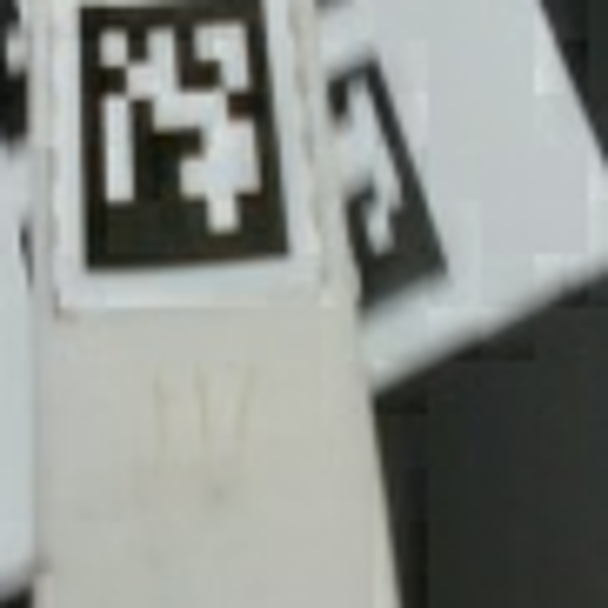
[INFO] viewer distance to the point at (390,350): 28 cm.
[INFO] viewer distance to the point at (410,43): 32 cm.
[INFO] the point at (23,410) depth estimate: 27 cm.
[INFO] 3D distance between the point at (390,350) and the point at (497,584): 4 cm.
